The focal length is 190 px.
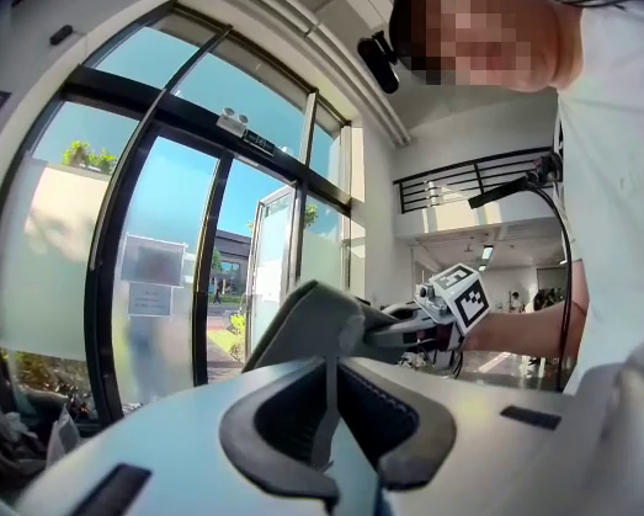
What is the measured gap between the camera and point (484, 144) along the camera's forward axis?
2305mm

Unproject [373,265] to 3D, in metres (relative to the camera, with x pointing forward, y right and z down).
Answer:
(2.398, 0.680, 0.094)

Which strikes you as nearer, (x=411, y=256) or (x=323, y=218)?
(x=323, y=218)

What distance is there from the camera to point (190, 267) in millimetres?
1158

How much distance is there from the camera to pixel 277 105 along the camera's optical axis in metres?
1.883

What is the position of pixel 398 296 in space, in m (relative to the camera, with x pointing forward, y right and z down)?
(2.928, 1.276, 0.633)

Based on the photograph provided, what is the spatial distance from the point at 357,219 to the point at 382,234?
0.514 meters

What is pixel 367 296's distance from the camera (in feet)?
7.310

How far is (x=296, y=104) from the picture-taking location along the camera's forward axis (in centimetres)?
210.3

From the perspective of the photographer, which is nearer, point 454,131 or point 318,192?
point 318,192

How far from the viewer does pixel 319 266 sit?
82.42 inches

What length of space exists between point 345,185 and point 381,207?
0.652 metres

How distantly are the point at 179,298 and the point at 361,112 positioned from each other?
348.5 cm

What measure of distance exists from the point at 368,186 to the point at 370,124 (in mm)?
1350

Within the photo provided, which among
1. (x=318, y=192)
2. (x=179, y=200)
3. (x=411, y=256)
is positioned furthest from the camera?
(x=411, y=256)

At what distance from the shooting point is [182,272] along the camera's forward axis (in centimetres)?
111.9

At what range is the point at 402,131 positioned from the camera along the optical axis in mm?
3073

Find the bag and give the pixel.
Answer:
(309,317)
